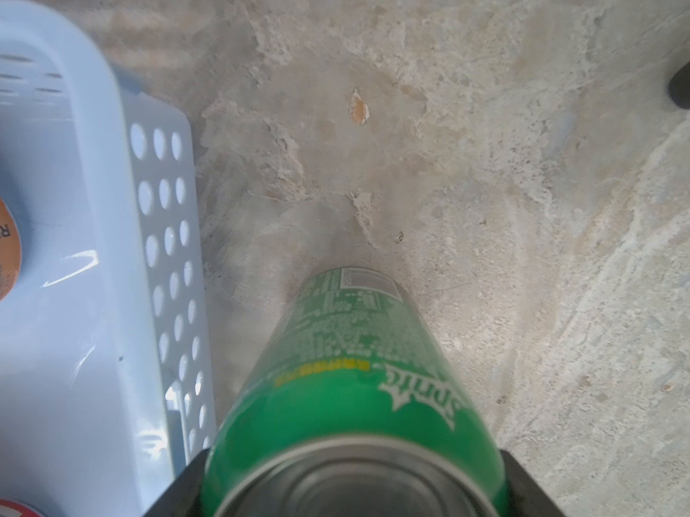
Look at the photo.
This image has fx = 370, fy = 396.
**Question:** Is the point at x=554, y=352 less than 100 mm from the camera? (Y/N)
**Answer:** N.

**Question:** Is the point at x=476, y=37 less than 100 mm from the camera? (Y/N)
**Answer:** N.

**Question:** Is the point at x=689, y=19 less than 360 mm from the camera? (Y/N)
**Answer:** Y.

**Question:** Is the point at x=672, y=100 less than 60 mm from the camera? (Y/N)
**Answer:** N.

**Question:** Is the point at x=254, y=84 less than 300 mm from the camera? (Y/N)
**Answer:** Y.

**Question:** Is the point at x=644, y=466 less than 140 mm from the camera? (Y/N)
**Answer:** N.

